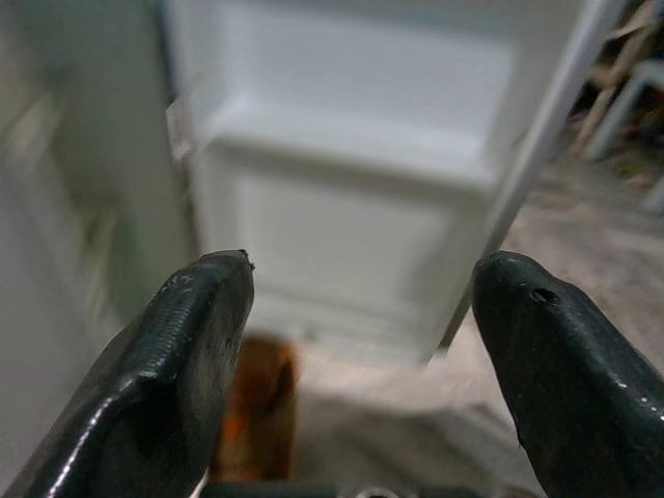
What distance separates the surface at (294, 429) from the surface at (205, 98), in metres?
Close to 0.671m.

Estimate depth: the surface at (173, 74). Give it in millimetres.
The camera is 489mm from the surface at (173, 74).

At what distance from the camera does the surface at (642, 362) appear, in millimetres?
61mm from the camera.

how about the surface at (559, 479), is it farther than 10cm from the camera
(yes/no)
no

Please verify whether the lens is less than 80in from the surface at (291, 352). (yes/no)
yes

